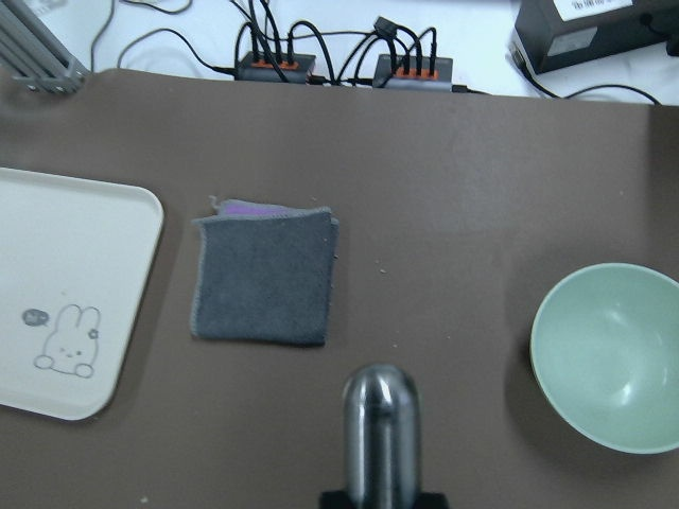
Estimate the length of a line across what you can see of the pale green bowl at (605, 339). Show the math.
Actual span ≈ 13.0 cm
Edge pixels: (604, 264), (604, 444)
Span in the image = 444 - 264 = 180 px
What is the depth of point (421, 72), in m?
0.582
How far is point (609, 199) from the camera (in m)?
0.444
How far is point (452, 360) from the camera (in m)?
0.416
